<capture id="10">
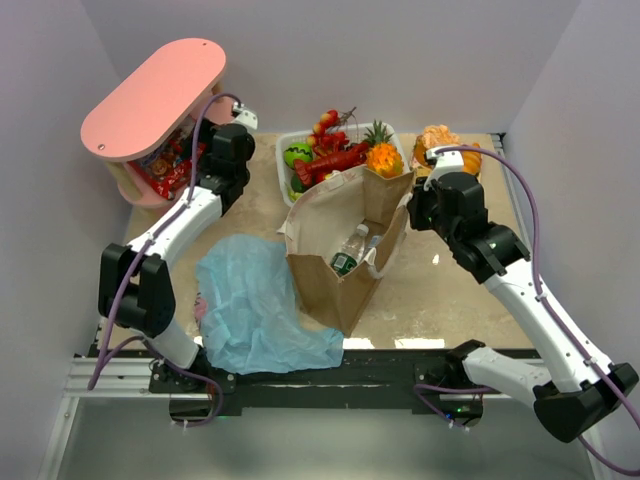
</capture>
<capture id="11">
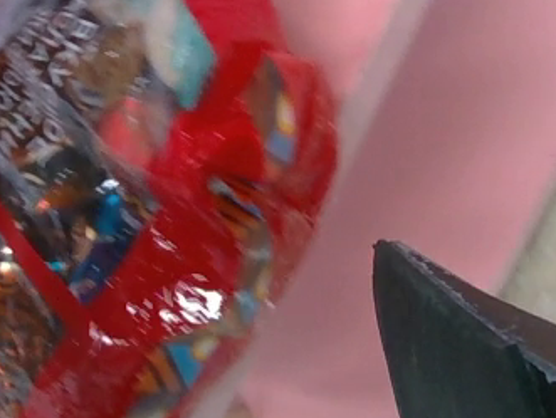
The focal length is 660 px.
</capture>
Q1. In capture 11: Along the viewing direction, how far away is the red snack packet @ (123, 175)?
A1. 15.5 cm

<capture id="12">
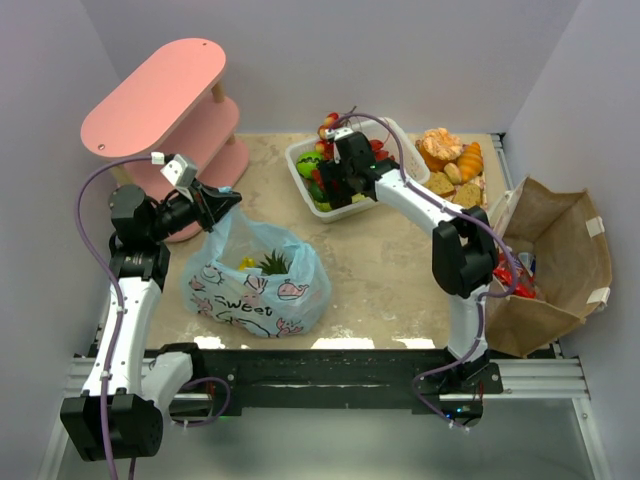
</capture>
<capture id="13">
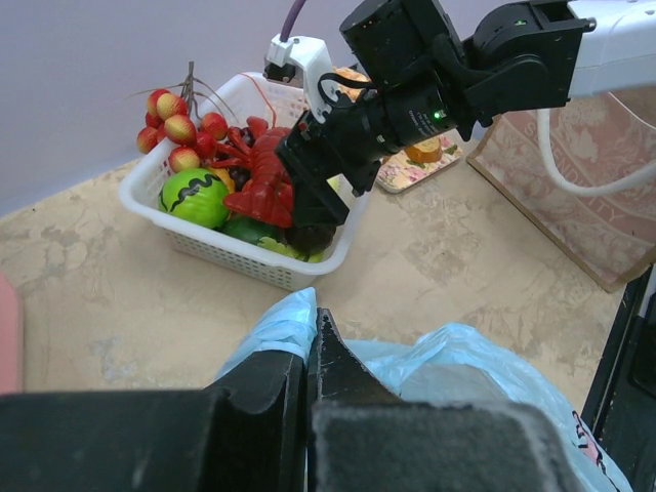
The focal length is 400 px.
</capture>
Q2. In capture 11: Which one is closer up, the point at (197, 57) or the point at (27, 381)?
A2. the point at (197, 57)

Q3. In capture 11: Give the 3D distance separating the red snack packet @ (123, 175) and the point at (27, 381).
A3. 6.8 cm

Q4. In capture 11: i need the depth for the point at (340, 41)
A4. 19.1 cm

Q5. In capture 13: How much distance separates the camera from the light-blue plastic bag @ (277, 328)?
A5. 11.0 cm

